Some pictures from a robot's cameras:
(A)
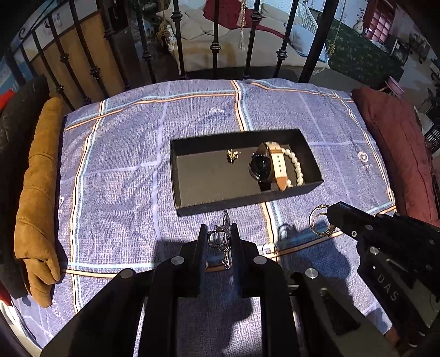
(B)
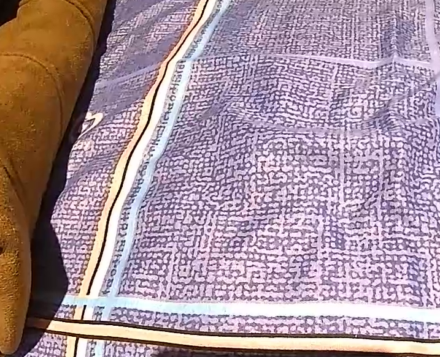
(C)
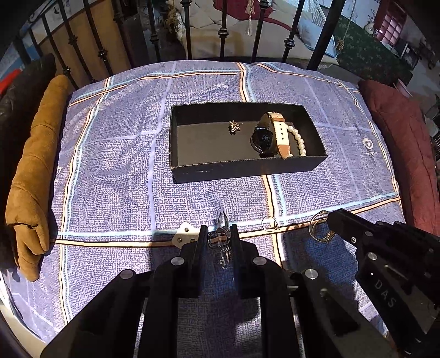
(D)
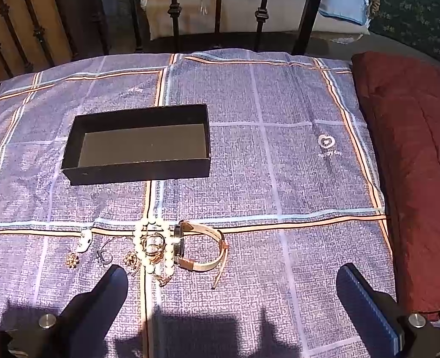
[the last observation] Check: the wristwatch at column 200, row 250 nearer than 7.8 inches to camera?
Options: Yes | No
No
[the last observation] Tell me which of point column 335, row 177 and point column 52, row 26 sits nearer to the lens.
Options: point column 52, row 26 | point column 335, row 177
point column 335, row 177
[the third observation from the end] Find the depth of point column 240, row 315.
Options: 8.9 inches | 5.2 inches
5.2 inches
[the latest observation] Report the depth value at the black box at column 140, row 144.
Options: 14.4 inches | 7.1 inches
14.4 inches
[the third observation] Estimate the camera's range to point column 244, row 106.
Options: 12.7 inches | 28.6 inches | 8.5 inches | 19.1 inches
8.5 inches
